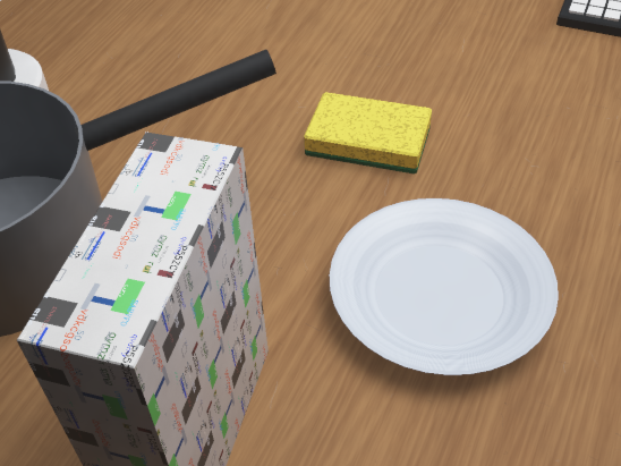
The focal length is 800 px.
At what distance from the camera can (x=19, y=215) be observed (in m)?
0.739

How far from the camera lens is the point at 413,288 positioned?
0.668 metres

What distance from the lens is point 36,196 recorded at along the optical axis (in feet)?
2.480

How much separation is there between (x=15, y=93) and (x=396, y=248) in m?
0.364

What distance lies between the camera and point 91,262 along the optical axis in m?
0.417

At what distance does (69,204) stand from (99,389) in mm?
256

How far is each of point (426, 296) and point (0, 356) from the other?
0.350m

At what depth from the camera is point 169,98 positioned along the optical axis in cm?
65.2

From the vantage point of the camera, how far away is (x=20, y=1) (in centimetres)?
100.0

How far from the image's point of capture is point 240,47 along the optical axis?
916 millimetres

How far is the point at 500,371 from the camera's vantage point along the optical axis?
0.617 metres

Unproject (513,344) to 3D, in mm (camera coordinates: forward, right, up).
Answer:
(613, 154, -84)

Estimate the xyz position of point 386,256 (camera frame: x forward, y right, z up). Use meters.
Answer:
(0.689, 0.066, -0.020)

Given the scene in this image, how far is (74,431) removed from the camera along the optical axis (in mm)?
449

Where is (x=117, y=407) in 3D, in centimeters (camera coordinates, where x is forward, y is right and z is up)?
(41.0, -10.0, -9.0)

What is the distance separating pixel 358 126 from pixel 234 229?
1.051 ft
